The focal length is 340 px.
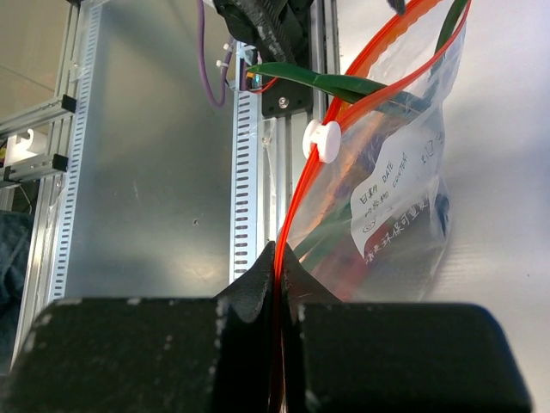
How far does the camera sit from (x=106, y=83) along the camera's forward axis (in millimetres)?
629

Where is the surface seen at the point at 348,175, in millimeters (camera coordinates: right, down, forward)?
(33, -15, 161)

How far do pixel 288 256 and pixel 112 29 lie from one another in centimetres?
73.4

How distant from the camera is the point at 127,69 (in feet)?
2.002

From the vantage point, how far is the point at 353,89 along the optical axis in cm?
13.5

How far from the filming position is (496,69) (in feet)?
1.137

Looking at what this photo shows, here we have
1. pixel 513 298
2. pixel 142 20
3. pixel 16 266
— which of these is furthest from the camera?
pixel 16 266

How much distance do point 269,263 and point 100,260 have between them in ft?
1.709

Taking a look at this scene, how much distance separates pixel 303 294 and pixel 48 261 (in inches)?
26.35

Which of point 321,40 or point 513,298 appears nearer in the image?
point 513,298

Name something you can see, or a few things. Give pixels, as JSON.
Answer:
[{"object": "zipper", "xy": [296, 202]}]

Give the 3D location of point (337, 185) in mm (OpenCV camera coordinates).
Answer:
(27, -10, 155)

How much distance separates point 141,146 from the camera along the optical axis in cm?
55.4

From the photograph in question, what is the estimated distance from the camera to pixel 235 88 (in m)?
0.491

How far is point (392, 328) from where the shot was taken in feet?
0.109

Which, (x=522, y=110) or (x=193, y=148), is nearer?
(x=522, y=110)

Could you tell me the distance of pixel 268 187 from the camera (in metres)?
0.437

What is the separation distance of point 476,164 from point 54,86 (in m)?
0.794
